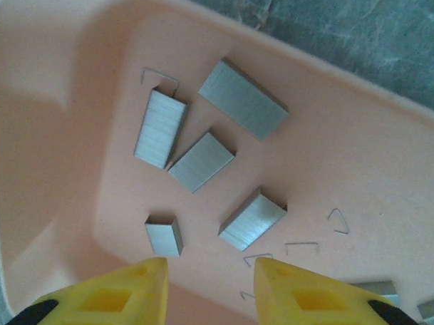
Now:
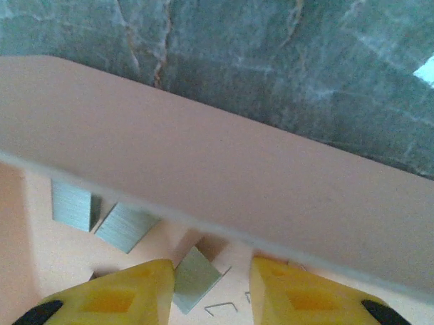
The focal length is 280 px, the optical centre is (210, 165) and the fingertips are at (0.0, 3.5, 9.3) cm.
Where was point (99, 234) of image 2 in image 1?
[172, 171]
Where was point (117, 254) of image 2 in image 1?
[181, 194]
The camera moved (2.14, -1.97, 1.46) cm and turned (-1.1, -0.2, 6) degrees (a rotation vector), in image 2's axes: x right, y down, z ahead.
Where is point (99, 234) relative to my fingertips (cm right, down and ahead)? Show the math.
Same point in image 1: (172, 171)
Lens distortion: small
With the camera's turn undone = (172, 171) rotated by (1.1, 0.2, -6) degrees = (174, 170)
Disparity in x = 174 - 99 = 75 px
Pixels from centre = 174 - 210 = -36 px
Depth = (focal length · move right - pixels from centre · move ahead) / disparity = (280 · 2.14 - (-36) · 1.46) / 75 = (599.2 - (-52.56)) / 75 = 651.76 / 75 = 8.7 cm
Right of the camera = (x - centre x) · depth / focal length = (99 - 210) · 8.7 / 280 = -3.4 cm
Down from the camera = (y - centre y) · depth / focal length = (234 - 165) · 8.7 / 280 = 2.1 cm
Offset = (right, down, depth) - fingertips = (-3.4, 2.1, 8.7) - (0.0, 3.5, 9.3) = (-3.4, -1.4, -0.6) cm
Between the fingers? maybe
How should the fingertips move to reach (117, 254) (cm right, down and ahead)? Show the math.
Same point in image 1: (181, 194)
Lens distortion: small
With the camera's turn undone = (181, 194) rotated by (1.1, 0.2, -6) degrees = (185, 191)
Disparity in x = 185 - 117 = 68 px
Pixels from centre = 185 - 210 = -25 px
Depth = (focal length · move right - pixels from centre · move ahead) / disparity = (280 · 2.14 - (-25) · 1.46) / 68 = (599.2 - (-36.5)) / 68 = 635.7 / 68 = 9.3 cm
Right of the camera = (x - centre x) · depth / focal length = (117 - 210) · 9.3 / 280 = -3.1 cm
Down from the camera = (y - centre y) · depth / focal length = (254 - 165) · 9.3 / 280 = 3.0 cm
Offset = (right, down, depth) - fingertips = (-3.1, 3.0, 9.3) - (0.0, 3.5, 9.3) = (-3.1, -0.5, 0.0) cm
Between the fingers? maybe
